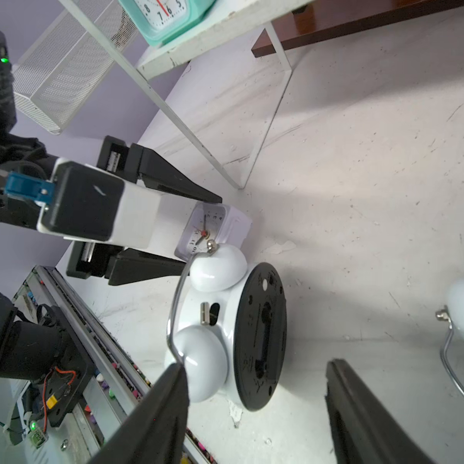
If you convert top-origin pixel y to y-up coordinates using y' = height - y, which has the larger y', the white clock at (x=219, y=221) or the mint-green clock at (x=162, y=18)?
Answer:
the mint-green clock
If a horizontal line swept down the image from its top edge, which would it touch first, the white clock at (x=219, y=221) or the mint-green clock at (x=162, y=18)?
Answer:
the mint-green clock
To turn away from the mint-green clock at (x=162, y=18), should the wrist camera pan left or right?
Answer:
right
Would taping a card over the right half of the image leave the mint-green clock at (x=162, y=18) mostly uncovered?
Answer:
yes
